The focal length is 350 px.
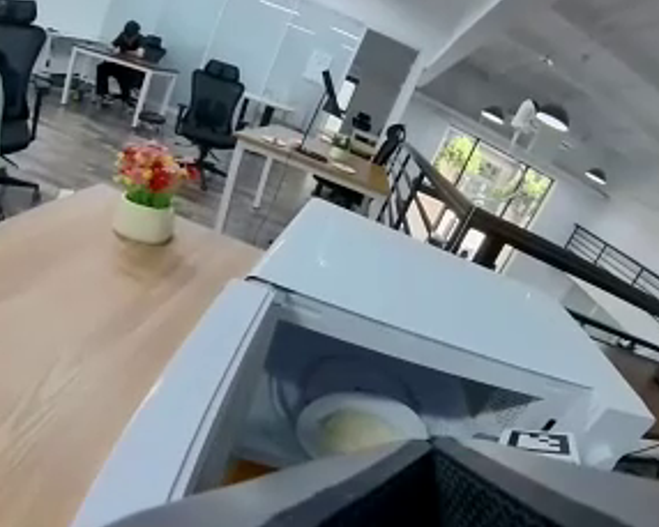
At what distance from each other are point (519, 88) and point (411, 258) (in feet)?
20.741

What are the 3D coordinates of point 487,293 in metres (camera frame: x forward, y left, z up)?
(0.408, -0.198, -0.039)

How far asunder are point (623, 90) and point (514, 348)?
544.9 cm

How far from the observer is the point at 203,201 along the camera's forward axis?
2.931m

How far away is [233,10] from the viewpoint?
4.305m

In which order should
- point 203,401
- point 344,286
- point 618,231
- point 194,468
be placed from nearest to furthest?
1. point 194,468
2. point 203,401
3. point 344,286
4. point 618,231

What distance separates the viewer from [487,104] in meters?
5.185

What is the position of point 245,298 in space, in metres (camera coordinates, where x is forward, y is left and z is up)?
(0.247, 0.059, -0.024)

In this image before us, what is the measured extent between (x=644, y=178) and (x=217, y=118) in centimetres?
657.1

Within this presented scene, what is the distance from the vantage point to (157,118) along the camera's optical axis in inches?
156.87

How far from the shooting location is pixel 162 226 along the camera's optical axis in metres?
0.736

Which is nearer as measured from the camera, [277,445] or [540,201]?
[277,445]

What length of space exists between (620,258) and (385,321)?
6.721 meters

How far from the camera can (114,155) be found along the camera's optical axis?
9.887ft

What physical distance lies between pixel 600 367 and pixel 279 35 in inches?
211.83

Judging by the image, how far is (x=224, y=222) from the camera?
7.605 feet

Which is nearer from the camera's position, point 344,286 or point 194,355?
point 194,355

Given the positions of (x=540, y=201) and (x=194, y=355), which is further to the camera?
(x=540, y=201)

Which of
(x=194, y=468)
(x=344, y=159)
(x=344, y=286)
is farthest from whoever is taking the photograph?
(x=344, y=159)

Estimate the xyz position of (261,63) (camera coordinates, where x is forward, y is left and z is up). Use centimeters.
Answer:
(459.2, 104.9, 277.2)

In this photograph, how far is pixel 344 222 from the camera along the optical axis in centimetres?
45.5

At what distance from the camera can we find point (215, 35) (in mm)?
4429

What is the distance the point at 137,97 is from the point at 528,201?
6.104 metres
